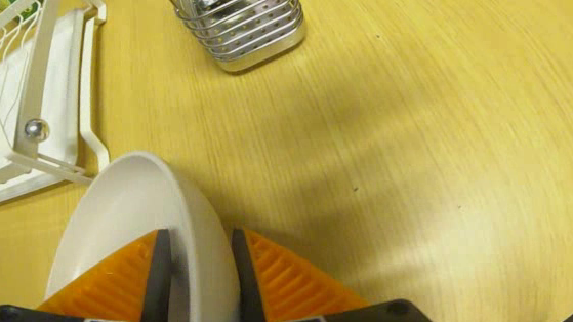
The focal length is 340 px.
Q: Depth to point (356,63), please. I need it in m.
A: About 0.20 m.
Q: Point (408,258) or point (114,95), farther from camera?
A: Point (114,95).
Q: please estimate depth for point (351,87)
I need it in m.
A: About 0.19 m.
Q: Which is nearer to us in this shot, point (188,102) or point (232,184)?
A: Point (232,184).
Q: What's the depth to point (119,153) (m)?
A: About 0.23 m.
Q: Find the real distance, not the image one, between point (351,87) and point (356,63). I need it in m.
A: About 0.02 m.
